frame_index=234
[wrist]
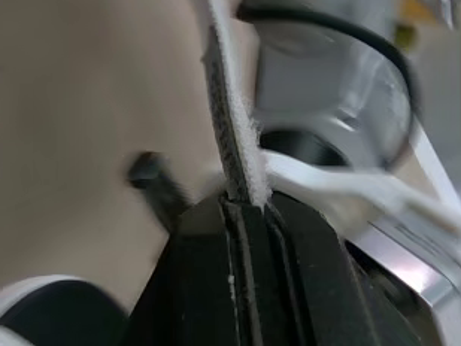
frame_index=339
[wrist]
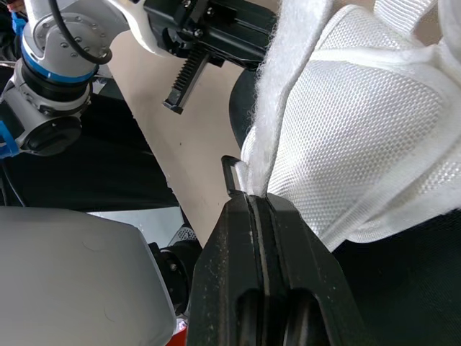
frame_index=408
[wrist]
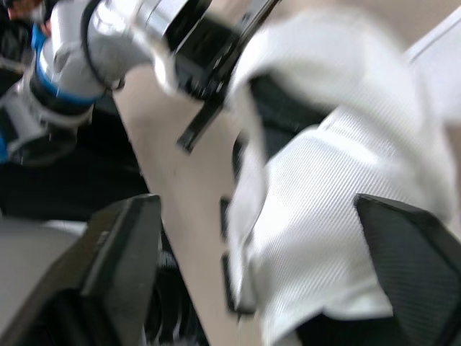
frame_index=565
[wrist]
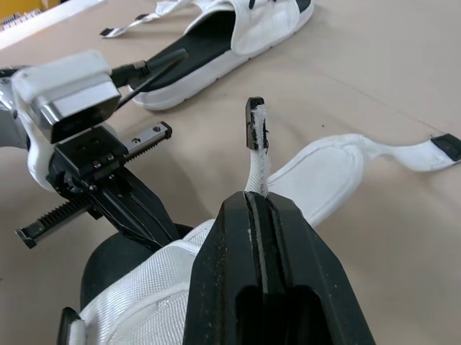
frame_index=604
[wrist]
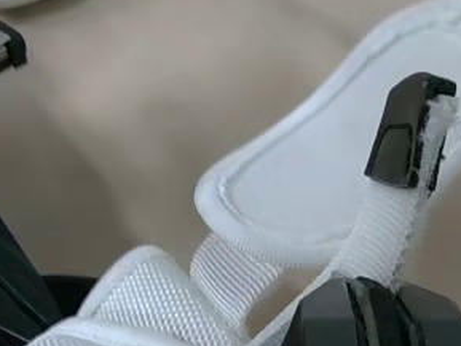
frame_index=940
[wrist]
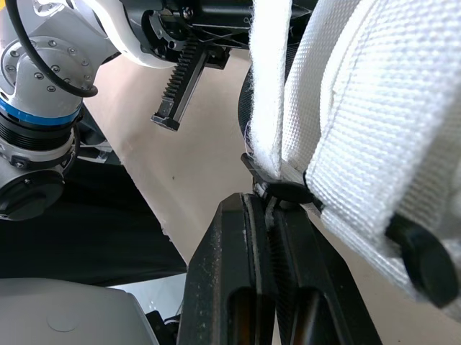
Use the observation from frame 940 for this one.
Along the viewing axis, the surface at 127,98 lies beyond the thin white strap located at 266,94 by 221 millimetres.
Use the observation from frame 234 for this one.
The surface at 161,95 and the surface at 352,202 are 137 millimetres apart.
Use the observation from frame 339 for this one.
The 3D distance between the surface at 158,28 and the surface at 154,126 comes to 143 millimetres.
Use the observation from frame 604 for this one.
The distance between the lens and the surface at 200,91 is 231 millimetres.
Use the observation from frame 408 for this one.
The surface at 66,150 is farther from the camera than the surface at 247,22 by 136 millimetres.
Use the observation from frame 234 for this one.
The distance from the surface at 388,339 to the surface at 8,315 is 131 millimetres.
